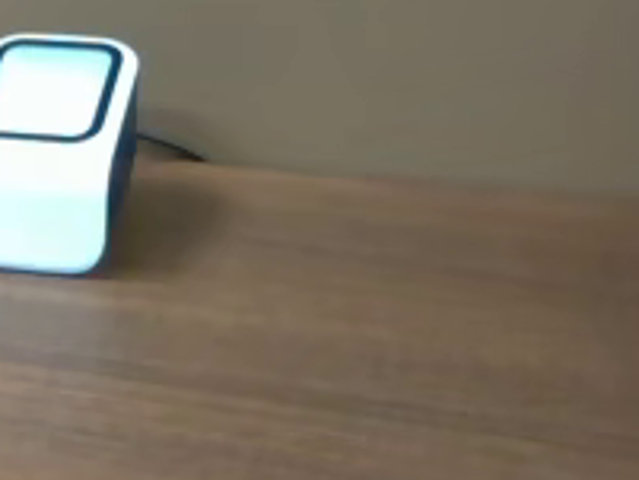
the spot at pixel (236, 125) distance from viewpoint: 630 mm
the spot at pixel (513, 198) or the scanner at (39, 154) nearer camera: the scanner at (39, 154)
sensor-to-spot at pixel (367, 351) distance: 468 mm
